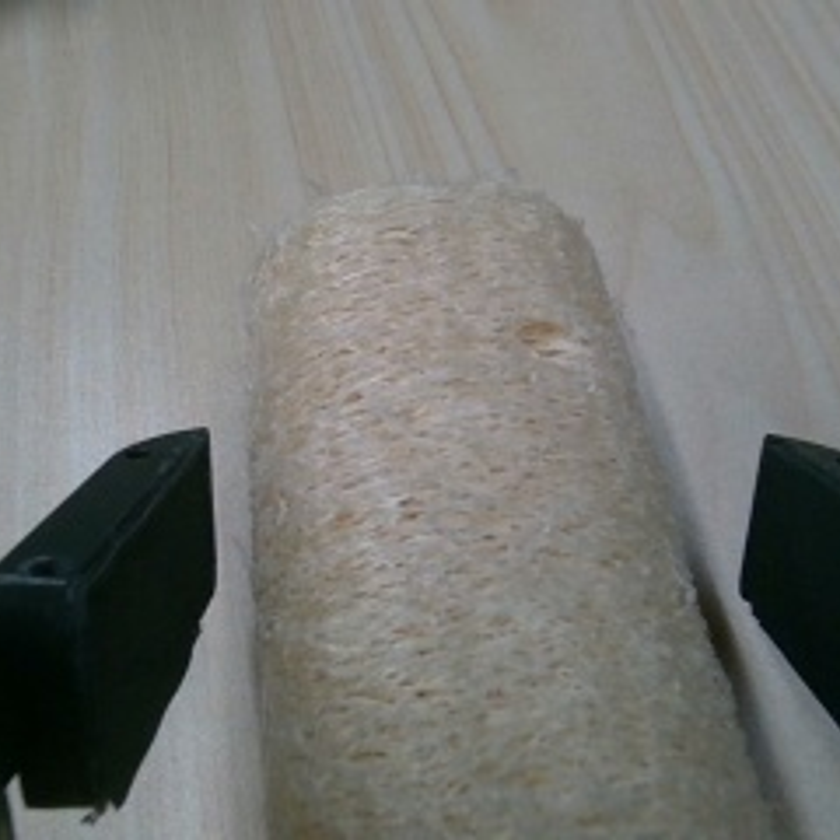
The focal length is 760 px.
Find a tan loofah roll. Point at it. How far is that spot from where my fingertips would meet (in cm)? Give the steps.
Where the fingertips would meet: at (464, 464), depth: about 11.2 cm
Tan loofah roll: at (495, 691), depth: about 6.6 cm
Ahead = object depth - fingertip depth = 6.6 - 11.2 = -4.6 cm
Right of the fingertips: about -0.1 cm
Down from the fingertips: about 1.7 cm
Total distance = sqrt(ahead^2 + right^2 + down^2) = sqrt((-4.6)^2 + (-0.1)^2 + 1.7^2) = 4.9 cm
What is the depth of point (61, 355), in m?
0.137
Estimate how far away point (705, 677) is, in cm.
7.3
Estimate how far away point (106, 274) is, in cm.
14.4
